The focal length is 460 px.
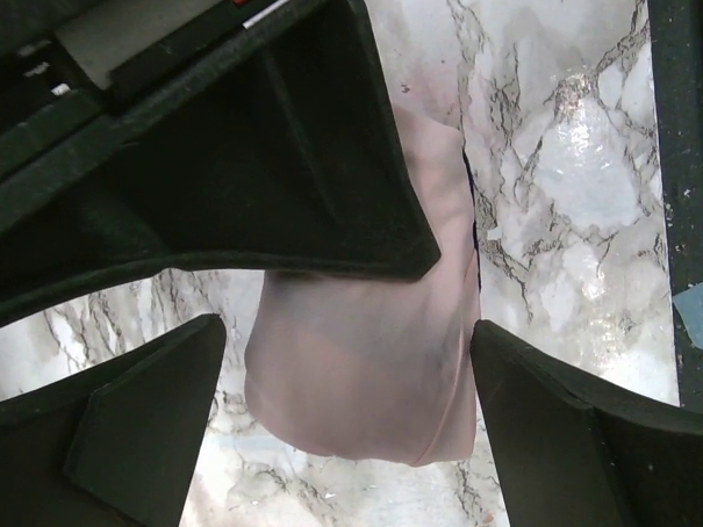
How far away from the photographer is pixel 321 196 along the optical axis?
0.344ft

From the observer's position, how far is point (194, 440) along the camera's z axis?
4.98 inches

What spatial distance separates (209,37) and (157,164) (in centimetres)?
2.5

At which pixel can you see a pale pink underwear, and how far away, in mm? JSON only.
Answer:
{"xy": [368, 363], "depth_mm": 124}

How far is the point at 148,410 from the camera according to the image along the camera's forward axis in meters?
0.10

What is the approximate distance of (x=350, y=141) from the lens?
110 millimetres

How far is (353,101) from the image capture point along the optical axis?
0.10m

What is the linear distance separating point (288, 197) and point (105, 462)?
0.06 m

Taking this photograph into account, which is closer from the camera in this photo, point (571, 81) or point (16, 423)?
point (16, 423)

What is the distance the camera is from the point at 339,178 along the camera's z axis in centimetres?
11.0

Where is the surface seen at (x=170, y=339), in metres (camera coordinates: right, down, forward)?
(-0.047, 0.020, 0.118)

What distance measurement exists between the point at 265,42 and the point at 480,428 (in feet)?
0.67

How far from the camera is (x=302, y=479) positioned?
0.25 metres

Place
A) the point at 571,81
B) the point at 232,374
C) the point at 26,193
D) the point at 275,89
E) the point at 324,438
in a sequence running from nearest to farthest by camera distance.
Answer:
the point at 26,193
the point at 275,89
the point at 324,438
the point at 571,81
the point at 232,374

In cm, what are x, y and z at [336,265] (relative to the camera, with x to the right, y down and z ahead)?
(-0.4, 0.0, 11.4)

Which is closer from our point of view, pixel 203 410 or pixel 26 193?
pixel 26 193

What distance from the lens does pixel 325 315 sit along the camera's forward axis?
0.12 m

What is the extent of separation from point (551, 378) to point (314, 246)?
0.196ft
